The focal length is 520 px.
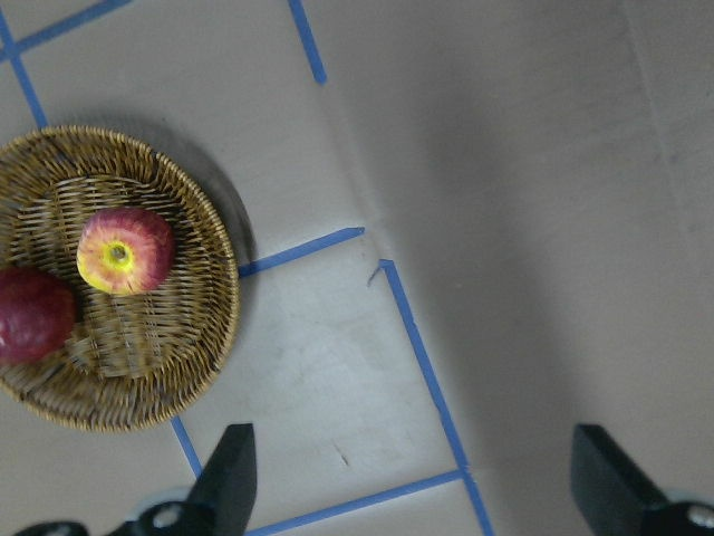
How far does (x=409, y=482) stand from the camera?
487 mm

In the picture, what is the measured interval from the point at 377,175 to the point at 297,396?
8.32 inches

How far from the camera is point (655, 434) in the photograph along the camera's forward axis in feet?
1.52

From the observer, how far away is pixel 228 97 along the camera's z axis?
424 millimetres

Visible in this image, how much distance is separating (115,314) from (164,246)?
108 mm

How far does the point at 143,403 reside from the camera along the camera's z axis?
45.4 cm

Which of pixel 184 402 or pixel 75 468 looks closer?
pixel 184 402

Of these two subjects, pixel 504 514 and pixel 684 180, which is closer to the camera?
pixel 684 180

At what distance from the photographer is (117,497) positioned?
50.7 cm

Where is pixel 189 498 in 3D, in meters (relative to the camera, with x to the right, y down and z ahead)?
(-0.036, 0.047, 0.107)

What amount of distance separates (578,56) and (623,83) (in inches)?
1.61

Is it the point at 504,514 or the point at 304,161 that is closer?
the point at 304,161

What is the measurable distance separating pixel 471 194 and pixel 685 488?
33.4 cm

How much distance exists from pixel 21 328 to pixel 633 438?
519 millimetres

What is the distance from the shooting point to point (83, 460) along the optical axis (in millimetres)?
501

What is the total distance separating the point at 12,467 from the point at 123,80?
38.7 centimetres

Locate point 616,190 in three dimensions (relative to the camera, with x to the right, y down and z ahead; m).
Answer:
(0.202, -0.062, 0.421)

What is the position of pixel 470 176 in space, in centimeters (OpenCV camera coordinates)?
(8.5, -7.4, 42.6)

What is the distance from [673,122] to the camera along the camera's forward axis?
0.41 meters

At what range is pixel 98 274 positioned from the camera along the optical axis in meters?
0.38

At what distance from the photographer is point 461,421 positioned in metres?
0.47
